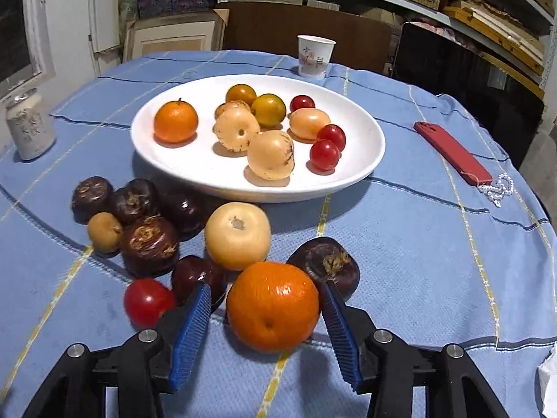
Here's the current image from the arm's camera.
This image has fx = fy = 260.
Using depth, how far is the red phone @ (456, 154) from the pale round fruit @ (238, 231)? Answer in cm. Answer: Close to 34.4 cm.
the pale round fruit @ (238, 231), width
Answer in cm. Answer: 4.0 cm wide.
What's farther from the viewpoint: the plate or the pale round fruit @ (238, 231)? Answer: The plate is more distant.
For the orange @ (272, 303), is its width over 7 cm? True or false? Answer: False.
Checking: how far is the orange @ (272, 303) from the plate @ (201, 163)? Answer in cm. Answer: Looks like 15.4 cm.
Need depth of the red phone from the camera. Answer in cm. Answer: Approximately 29.2 cm.
